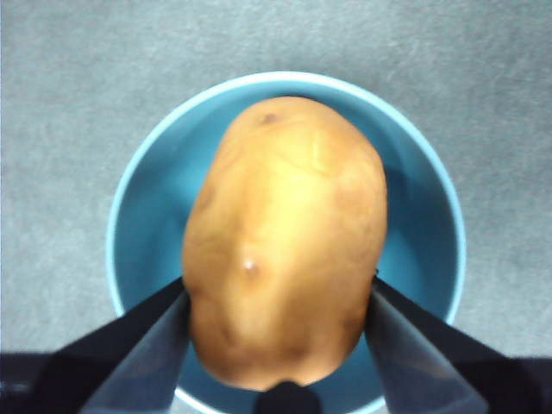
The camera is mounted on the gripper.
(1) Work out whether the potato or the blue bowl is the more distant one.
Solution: blue bowl
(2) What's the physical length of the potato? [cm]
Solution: 8.0
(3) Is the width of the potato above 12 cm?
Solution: no
